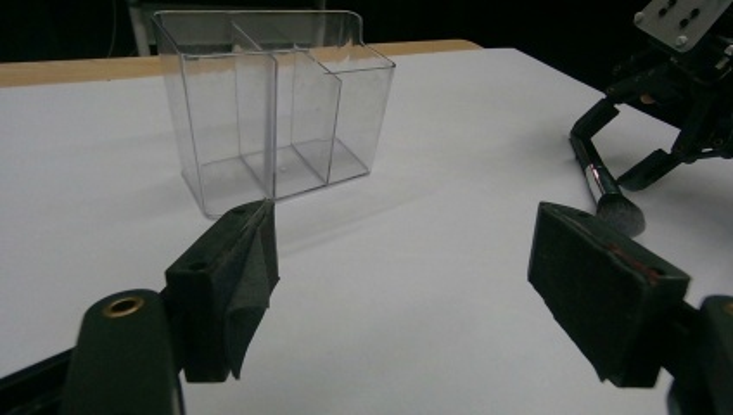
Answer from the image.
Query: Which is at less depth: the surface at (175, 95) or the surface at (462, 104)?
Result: the surface at (175, 95)
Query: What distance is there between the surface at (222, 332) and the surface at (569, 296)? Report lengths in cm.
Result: Looks like 7.3 cm.
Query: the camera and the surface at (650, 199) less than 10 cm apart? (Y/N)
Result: N
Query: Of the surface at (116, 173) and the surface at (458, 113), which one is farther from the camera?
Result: The surface at (458, 113), by depth.
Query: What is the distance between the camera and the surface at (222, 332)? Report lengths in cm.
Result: Somewhere near 6.9 cm.
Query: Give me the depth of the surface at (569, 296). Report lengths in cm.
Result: Estimated at 8.3 cm.
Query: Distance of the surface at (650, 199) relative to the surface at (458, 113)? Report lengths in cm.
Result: About 19.9 cm.
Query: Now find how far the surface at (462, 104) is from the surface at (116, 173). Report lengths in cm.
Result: 34.2 cm or so.
